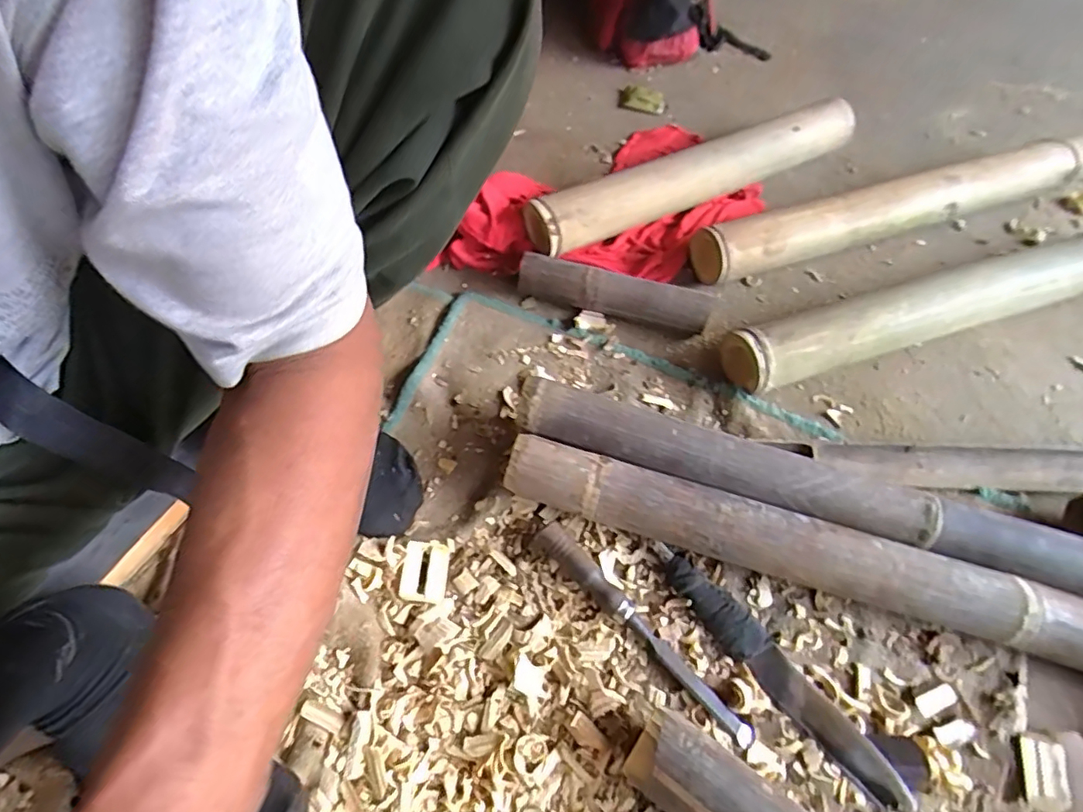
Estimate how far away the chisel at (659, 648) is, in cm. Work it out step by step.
Edges: (539, 529), (755, 737)
Real size ≈ 26.8 cm
Apparent size = √((755 − 539)² + (737 − 529)²) = 300 px
Focal length ≈ 560 px
Distance = focal length × real size / apparent size = 560 × 26.8 / 300 = 50.0 cm
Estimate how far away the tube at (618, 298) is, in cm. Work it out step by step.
Edges: (518, 273), (710, 316)
Real size ≈ 23.7 cm
Apparent size = √((710 − 518)² + (316 − 273)²) = 197 px
Distance = focal length × real size / apparent size = 560 × 23.7 / 197 = 67.4 cm
